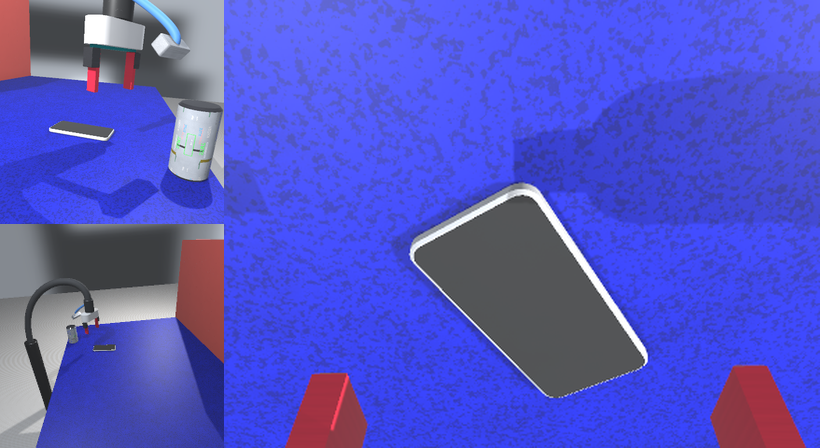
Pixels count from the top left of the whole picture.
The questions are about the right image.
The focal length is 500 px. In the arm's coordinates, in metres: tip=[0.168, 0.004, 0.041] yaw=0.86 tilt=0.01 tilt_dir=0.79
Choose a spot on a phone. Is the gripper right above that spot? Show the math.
Phone: at (530, 291)
Going straight down, the gripper lands at: (527, 171)
Gap right in the image ≈ 0.001 m
Gap up in the image ≈ -0.064 m
Image right, in the arm's axes = (cos(yaw), sin(yaw)) = (cos(0.86), sin(0.86)) = (0.652, 0.758)
Image up, in the arm's axes = (-sin(yaw), cos(yaw)) = (-0.758, 0.652)
Move = gap right × image right + gap up × image up = 0.001 × (0.652, 0.758) + (-0.064) × (-0.758, 0.652) = (0.049, -0.041) m
Goal = tip + move = (0.168, 0.004) + (0.049, -0.041) = (0.217, -0.037) m
Length of the move = √(0.049² + (-0.041)²) = 0.064 m
Lined up (within 0.02 m)? 0.064 ≥ 0.02, so no
